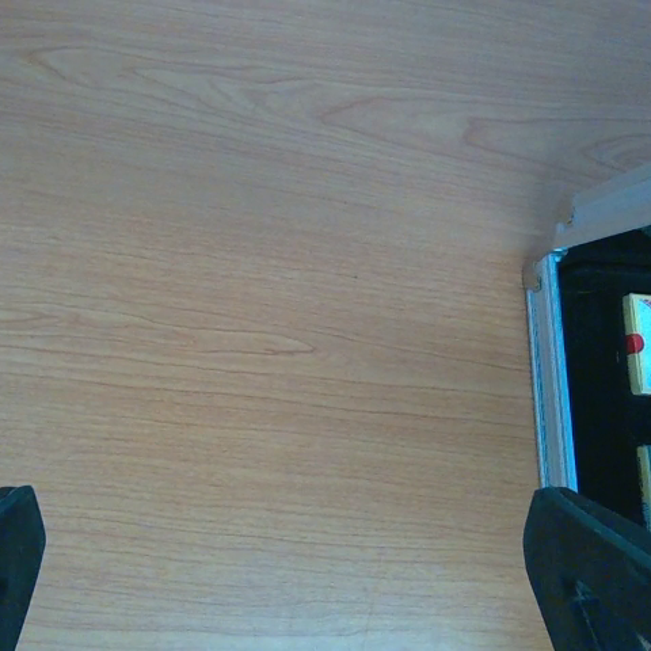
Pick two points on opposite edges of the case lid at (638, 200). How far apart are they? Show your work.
True size ≈ 2.9 cm
Opposite edges: (627, 172), (648, 224)
Apparent size = sqrt((648 - 627)^2 + (224 - 172)^2) = 56 px
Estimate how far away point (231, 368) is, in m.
0.325
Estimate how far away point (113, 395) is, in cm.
31.3
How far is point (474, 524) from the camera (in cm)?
32.1
